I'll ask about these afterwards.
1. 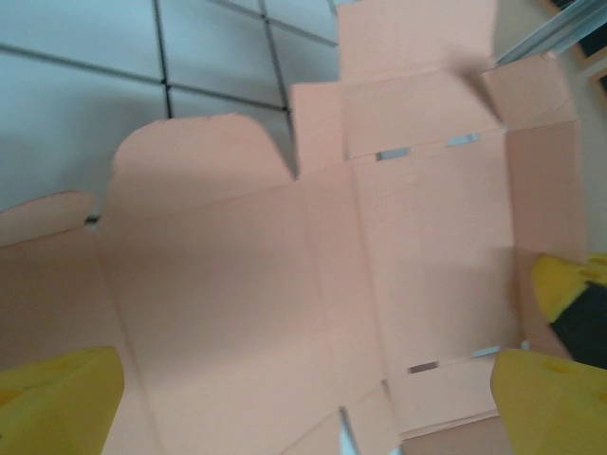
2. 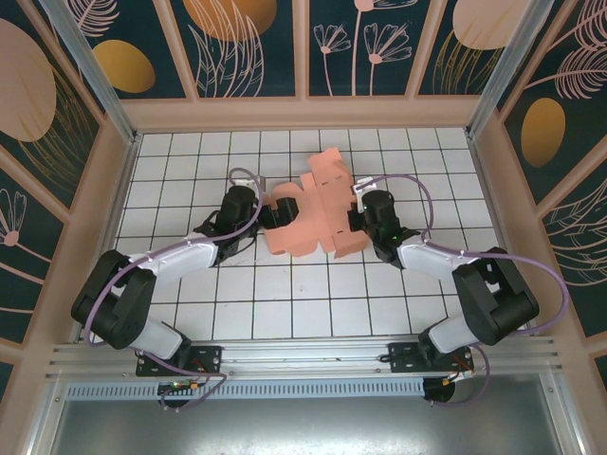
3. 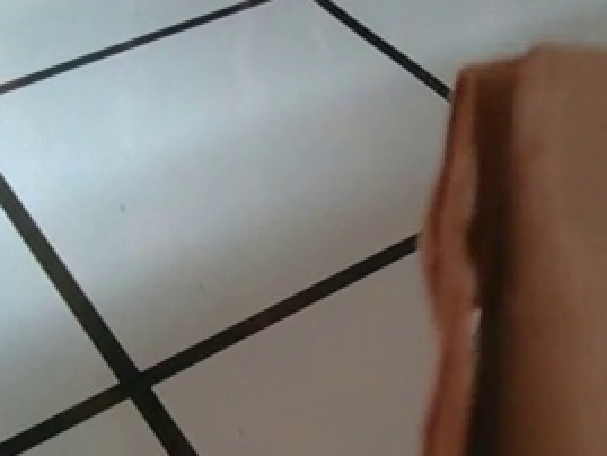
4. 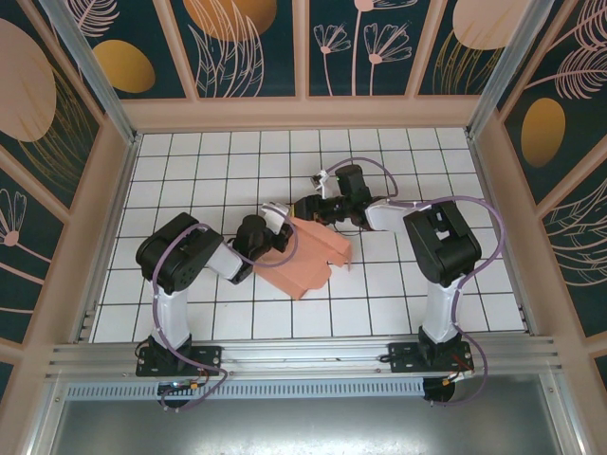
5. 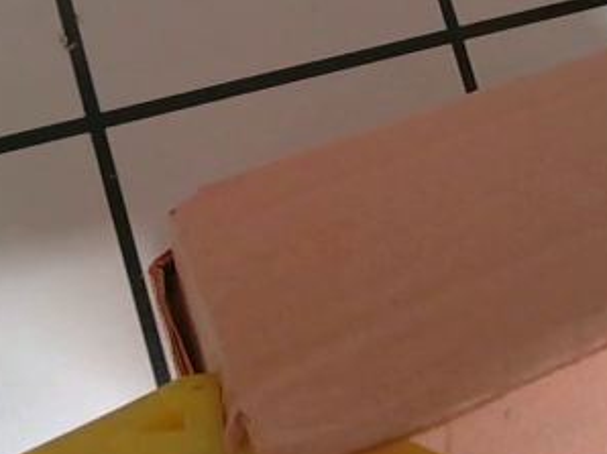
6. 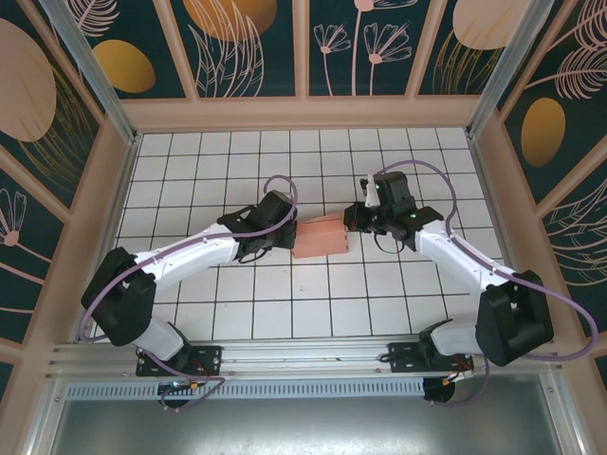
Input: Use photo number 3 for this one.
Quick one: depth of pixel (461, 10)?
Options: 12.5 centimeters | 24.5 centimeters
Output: 24.5 centimeters
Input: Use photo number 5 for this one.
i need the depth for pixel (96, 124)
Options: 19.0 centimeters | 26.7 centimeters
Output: 19.0 centimeters
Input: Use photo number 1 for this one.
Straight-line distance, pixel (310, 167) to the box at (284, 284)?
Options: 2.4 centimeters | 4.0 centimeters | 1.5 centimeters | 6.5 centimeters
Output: 6.5 centimeters
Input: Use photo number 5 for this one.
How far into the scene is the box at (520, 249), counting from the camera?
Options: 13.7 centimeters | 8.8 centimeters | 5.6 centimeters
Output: 8.8 centimeters
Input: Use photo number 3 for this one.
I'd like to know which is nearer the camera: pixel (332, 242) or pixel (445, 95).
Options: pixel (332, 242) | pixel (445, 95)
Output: pixel (332, 242)
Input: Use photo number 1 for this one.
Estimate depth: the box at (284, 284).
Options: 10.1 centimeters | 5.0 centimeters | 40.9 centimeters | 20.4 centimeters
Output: 20.4 centimeters
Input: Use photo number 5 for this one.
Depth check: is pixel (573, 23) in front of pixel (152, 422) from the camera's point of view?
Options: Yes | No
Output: No
